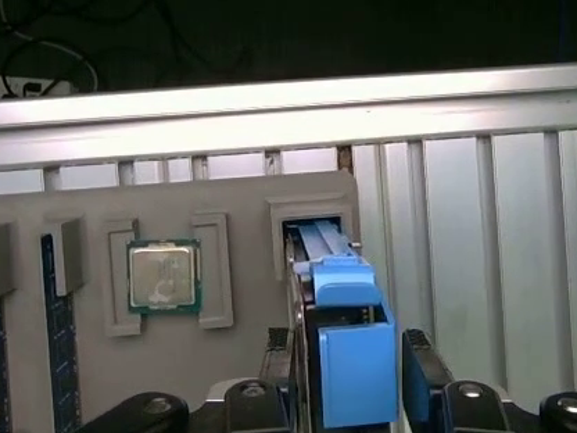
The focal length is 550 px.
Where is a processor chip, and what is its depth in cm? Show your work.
Position in the image: (164, 279)
Opposite edges: (162, 240), (164, 311)
Size in the image = √((164 − 162)² + (311 − 240)²) = 71 px
Physical size ≈ 3.6 cm
Distance from the camera = focal length × physical size / size in the image = 550 × 3.6 / 71 = 27.9 cm
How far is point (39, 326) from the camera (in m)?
0.285
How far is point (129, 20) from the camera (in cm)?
110.9
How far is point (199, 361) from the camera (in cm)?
29.1
